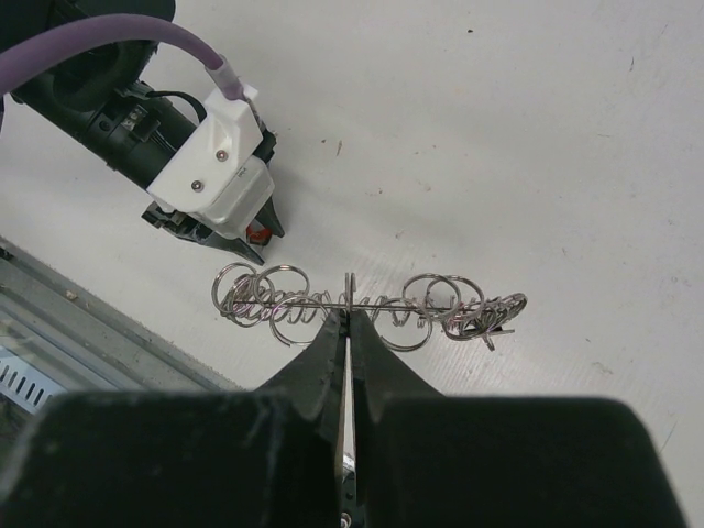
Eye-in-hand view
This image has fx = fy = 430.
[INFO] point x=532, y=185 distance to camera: 367 mm
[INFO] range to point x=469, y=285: 363 mm
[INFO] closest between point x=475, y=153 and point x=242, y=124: point x=242, y=124
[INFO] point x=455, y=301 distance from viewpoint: 362 mm
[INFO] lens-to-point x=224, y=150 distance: 214 mm
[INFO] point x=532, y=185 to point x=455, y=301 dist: 121 mm
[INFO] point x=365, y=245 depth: 380 mm
